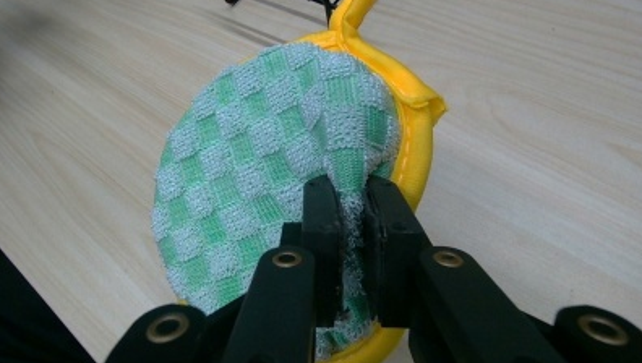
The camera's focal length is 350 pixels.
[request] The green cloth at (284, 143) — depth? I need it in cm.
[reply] Around 11.0 cm.
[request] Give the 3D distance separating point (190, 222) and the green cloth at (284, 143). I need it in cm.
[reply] Around 4.8 cm.
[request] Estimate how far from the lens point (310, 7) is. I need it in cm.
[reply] Around 27.6 cm.
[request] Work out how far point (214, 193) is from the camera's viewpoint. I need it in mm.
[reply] Around 123 mm.
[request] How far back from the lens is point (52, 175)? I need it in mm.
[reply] Around 250 mm.
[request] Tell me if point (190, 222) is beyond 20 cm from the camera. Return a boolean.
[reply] False
